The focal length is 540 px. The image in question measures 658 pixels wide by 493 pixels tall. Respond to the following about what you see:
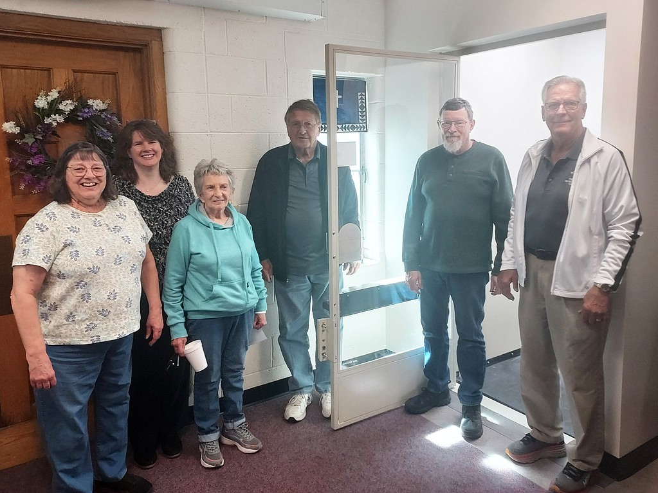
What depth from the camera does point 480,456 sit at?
2493mm

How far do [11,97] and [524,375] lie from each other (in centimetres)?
254

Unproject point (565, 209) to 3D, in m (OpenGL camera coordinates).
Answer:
(0.93, 0.15, -2.14)

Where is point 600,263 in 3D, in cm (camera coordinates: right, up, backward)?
(104, -7, -207)

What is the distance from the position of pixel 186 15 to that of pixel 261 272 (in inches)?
50.2

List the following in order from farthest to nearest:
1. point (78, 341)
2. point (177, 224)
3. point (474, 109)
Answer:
point (474, 109) > point (177, 224) > point (78, 341)

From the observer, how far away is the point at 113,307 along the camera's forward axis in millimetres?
1980

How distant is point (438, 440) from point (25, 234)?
202 centimetres

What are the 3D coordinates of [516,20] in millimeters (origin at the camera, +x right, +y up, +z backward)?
(865, 1046, -2501)

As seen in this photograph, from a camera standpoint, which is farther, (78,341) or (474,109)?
(474,109)

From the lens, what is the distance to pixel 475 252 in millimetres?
2624

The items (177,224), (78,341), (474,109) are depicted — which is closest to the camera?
(78,341)

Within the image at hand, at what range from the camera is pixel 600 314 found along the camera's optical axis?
6.76ft

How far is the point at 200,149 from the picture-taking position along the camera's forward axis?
2.68m

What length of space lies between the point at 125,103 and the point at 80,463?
1579mm

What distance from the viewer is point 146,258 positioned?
220 cm

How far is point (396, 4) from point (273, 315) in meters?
1.94

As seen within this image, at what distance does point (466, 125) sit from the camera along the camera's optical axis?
2.61 m

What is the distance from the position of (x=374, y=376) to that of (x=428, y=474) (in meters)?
0.62

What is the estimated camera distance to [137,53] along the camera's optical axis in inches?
100

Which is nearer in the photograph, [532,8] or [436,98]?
[532,8]

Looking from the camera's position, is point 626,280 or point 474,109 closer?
point 626,280

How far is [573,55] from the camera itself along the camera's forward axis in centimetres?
354
